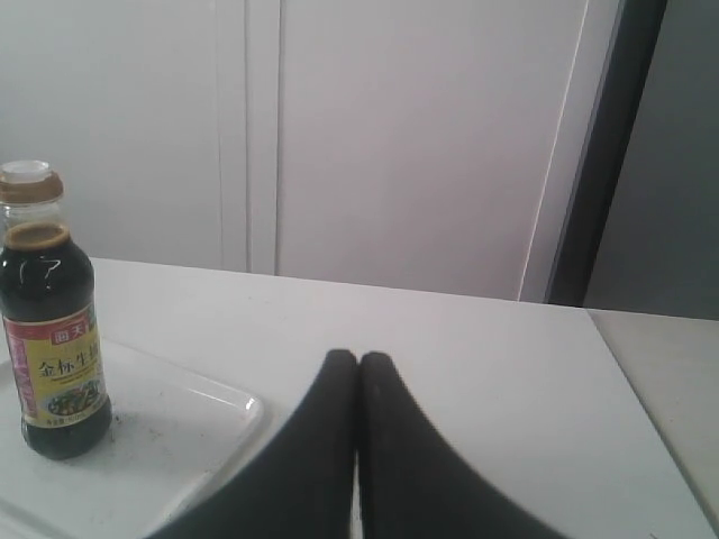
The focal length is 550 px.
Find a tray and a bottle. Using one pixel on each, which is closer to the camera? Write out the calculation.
Tray: pixel (190, 434), depth: about 48.1 cm
Bottle: pixel (52, 316), depth: about 39.7 cm
Comparison: 39.7 < 48.1
Closer: bottle
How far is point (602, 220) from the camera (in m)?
1.08
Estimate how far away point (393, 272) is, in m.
1.24
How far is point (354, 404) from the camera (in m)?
0.09
